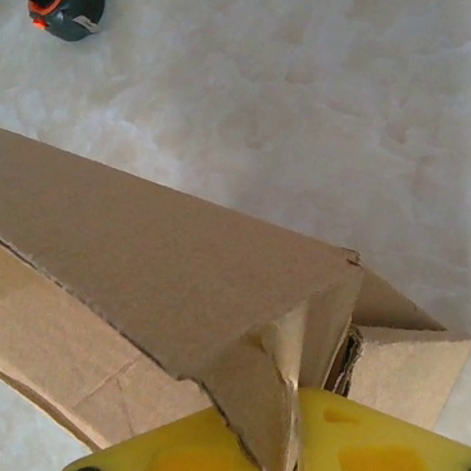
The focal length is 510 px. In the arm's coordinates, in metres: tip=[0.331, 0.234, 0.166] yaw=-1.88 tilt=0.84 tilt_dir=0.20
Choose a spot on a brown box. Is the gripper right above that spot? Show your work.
Brown box: at (127, 302)
Spot straight below the gripper: (440, 384)
Error right in the picture ≈ -0.007 m
Error up in the picture ≈ 0.018 m
Picture right, in the arm's axes = (cos(yaw), sin(yaw)) = (cos(-1.88), sin(-1.88)) = (-0.304, -0.953)
Picture up, in the arm's axes = (-sin(yaw), cos(yaw)) = (0.953, -0.304)
Move = error right · picture right + error up · picture up = -0.007 · (-0.304, -0.953) + 0.018 · (0.953, -0.304) = (0.019, 0.001) m
Target = tip + move = (0.331, 0.234) + (0.019, 0.001) = (0.350, 0.235) m
Length of the move = √(0.019² + 0.001²) = 0.019 m
Lined up (within 0.02 m)? 0.019 < 0.02, so yes
